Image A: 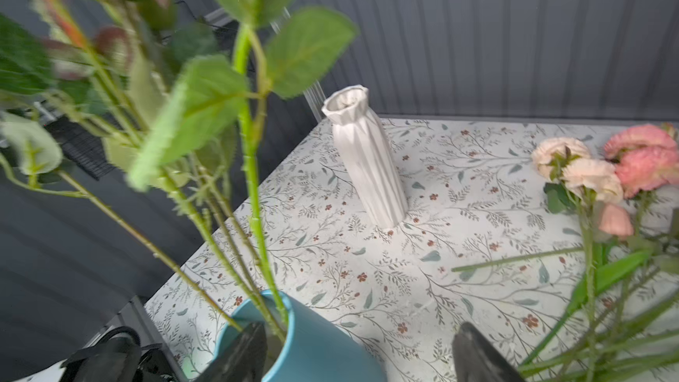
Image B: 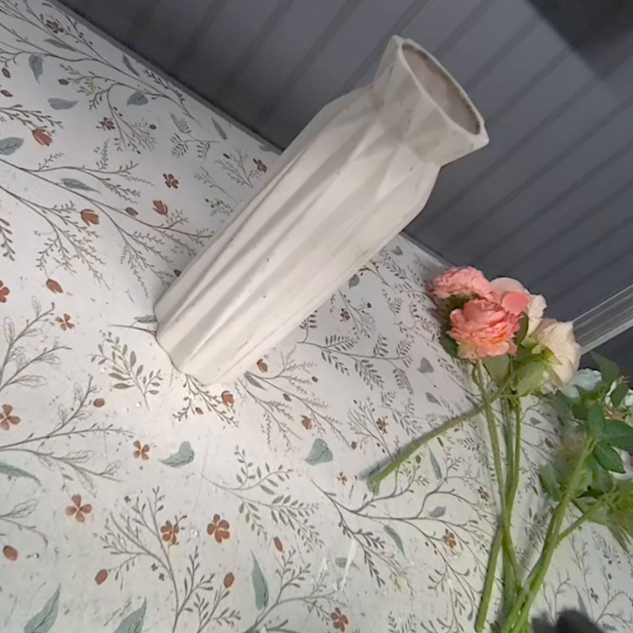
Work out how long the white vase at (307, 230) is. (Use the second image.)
My estimate is 246 millimeters.
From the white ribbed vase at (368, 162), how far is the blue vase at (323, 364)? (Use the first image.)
Just about 259 millimeters.
